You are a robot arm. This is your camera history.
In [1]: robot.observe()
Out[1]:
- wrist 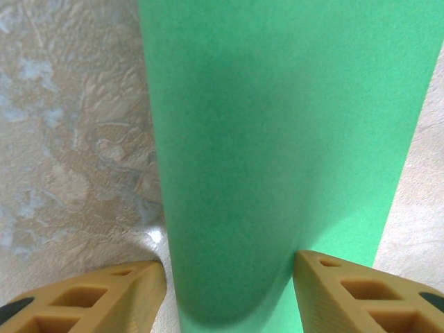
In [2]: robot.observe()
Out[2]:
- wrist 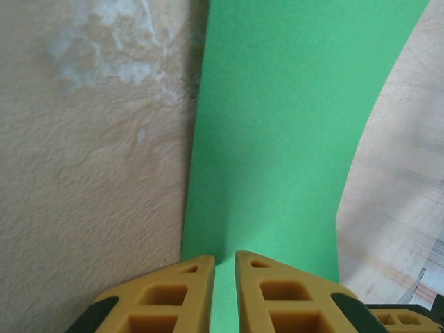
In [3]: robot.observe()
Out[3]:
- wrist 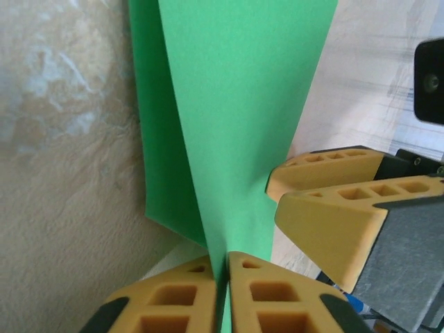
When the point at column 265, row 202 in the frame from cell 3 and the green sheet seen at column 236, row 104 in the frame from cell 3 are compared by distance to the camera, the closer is the green sheet seen at column 236, row 104 in the frame from cell 3.
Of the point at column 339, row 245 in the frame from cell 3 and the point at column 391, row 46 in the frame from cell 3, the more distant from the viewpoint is the point at column 391, row 46 in the frame from cell 3.
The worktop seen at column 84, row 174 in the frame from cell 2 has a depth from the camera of 6cm.
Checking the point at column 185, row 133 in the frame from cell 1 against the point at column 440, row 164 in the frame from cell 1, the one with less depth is the point at column 185, row 133 in the frame from cell 1.
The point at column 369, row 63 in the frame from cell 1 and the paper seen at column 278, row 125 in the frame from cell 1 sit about 3cm from each other.
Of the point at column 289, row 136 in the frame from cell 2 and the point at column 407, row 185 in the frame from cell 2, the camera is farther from the point at column 407, row 185 in the frame from cell 2.
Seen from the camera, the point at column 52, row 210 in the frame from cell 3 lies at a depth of 6cm.
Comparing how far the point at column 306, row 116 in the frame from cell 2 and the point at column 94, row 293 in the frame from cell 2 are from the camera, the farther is the point at column 306, row 116 in the frame from cell 2.
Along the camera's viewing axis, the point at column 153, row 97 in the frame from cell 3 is 7cm out.
